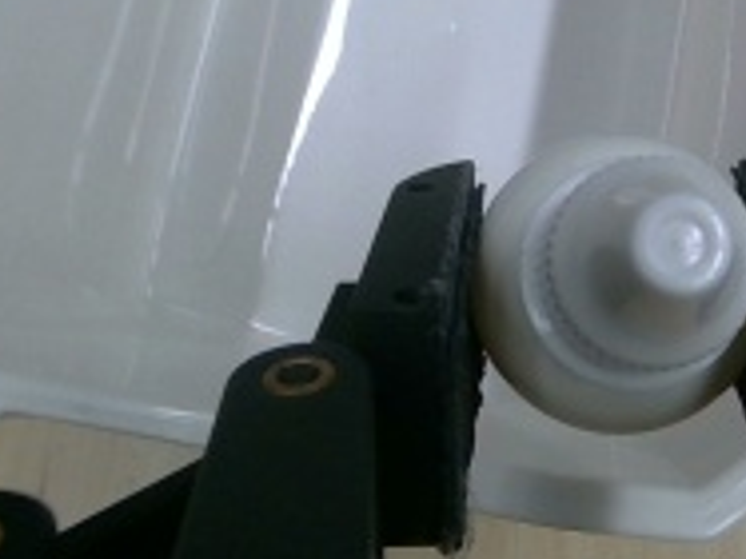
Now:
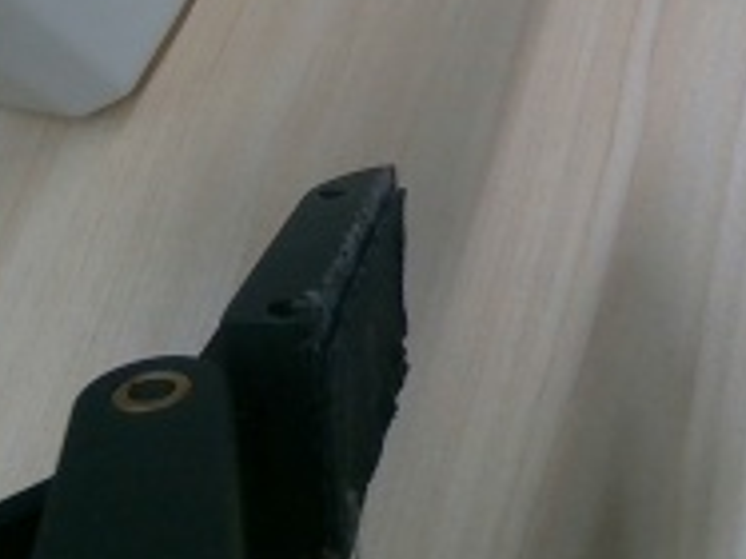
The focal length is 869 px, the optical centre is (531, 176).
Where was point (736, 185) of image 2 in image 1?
out of view
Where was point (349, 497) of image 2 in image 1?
on the gripper
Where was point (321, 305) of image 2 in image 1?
on the gripper
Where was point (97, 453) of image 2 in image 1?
on the gripper
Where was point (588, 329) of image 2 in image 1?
out of view
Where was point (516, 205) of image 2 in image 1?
out of view
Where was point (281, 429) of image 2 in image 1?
on the gripper
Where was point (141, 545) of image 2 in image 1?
on the gripper
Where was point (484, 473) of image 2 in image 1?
out of view
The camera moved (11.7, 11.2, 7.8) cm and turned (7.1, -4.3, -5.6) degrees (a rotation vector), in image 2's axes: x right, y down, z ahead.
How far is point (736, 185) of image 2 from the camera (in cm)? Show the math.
Same point in image 1: out of view, so can't triangulate
Depth by eye: about 16.4 cm
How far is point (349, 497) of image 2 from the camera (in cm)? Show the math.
Same point in image 1: it moves with the camera, so can't triangulate
Depth by eye: about 7.6 cm
